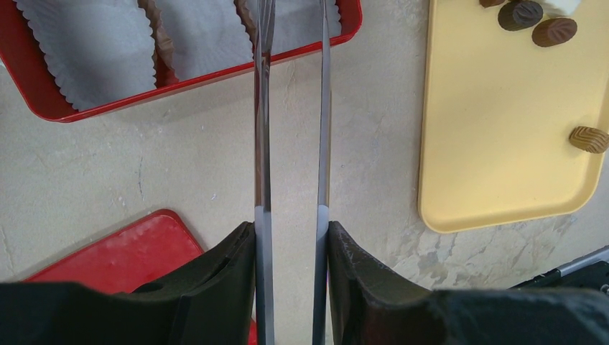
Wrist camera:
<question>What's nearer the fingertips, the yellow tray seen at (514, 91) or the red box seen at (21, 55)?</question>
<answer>the red box</answer>
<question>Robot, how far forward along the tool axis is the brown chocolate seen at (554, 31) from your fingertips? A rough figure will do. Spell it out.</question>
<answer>eight inches</answer>
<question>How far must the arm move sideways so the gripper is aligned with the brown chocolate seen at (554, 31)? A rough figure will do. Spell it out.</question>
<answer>right: nine inches</answer>
